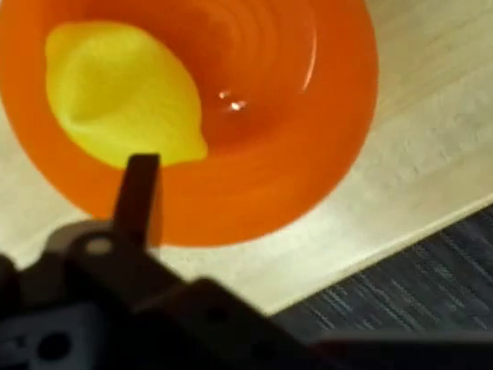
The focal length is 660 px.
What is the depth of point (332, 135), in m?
0.218
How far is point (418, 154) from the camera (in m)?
0.251
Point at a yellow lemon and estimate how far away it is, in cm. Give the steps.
Position in the image: (117, 94)
Edge pixels: (48, 100), (196, 87)
Apparent size = √((196 − 48)² + (100 − 87)²) = 149 px
Real size ≈ 4.8 cm
Depth = focal length × real size / apparent size = 660 × 4.8 / 149 = 21.3 cm
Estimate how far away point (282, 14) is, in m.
0.234
